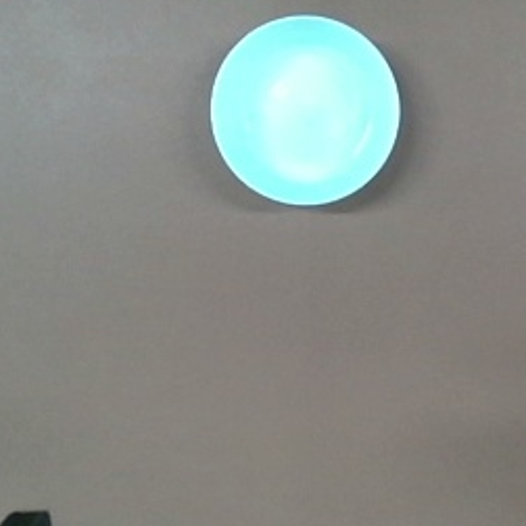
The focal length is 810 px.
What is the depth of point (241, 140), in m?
0.534
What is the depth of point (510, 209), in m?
0.560
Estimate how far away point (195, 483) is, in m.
0.583
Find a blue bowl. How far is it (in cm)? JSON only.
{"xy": [303, 111], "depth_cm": 54.3}
